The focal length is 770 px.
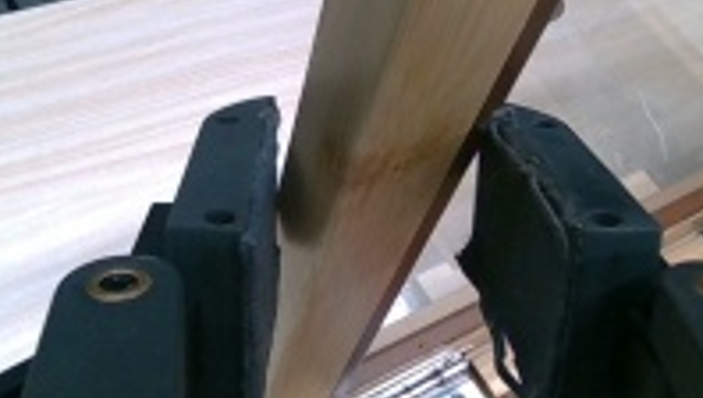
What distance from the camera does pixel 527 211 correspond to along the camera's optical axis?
8.7cm

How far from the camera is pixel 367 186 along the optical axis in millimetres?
97

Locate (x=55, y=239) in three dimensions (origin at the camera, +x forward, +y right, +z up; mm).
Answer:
(293, -114, -15)

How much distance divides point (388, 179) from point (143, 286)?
0.123 feet

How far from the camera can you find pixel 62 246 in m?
0.292

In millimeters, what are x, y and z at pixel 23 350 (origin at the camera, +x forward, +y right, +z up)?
(266, -113, -52)

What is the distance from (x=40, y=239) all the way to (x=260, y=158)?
0.746 feet

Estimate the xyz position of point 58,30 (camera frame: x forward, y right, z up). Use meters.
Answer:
(0.361, -0.142, 0.082)

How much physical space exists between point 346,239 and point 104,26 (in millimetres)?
299

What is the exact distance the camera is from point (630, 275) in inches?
3.06

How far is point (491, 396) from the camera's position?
20.7 centimetres

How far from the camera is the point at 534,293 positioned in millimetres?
86

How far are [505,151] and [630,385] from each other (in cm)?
2.9

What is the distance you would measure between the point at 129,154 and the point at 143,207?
1.14 inches

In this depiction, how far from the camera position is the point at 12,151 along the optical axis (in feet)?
1.029

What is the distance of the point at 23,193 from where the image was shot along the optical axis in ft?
0.992

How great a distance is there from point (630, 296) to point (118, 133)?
285mm

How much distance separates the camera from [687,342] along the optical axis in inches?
2.66
